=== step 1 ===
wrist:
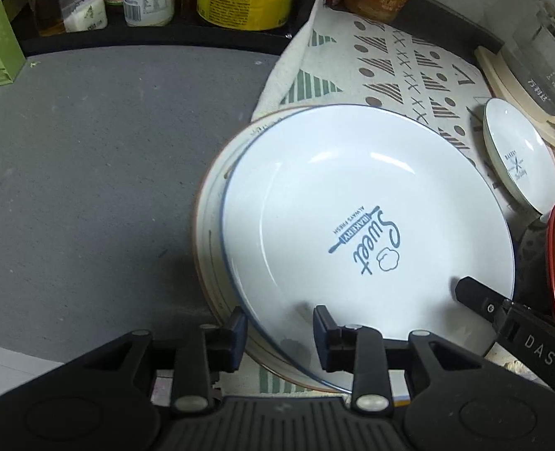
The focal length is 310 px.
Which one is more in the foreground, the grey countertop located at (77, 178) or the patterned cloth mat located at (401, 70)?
The grey countertop
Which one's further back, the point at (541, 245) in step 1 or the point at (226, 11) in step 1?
The point at (226, 11) in step 1
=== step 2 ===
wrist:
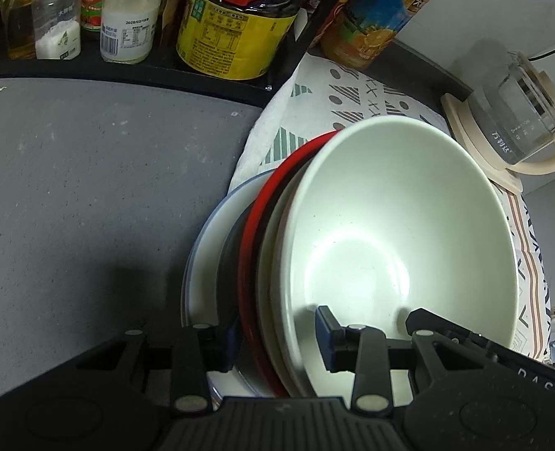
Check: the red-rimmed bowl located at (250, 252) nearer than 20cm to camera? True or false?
True
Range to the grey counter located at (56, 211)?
20cm
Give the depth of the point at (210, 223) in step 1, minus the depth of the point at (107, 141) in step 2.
-6cm
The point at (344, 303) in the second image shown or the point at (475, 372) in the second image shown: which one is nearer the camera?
The point at (475, 372) in the second image shown
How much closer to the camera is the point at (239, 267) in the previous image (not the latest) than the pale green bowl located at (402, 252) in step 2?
4cm
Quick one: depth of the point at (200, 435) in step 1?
5cm
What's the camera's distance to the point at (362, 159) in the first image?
21cm
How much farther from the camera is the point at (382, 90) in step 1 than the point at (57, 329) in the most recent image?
14cm
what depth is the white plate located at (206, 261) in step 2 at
18cm
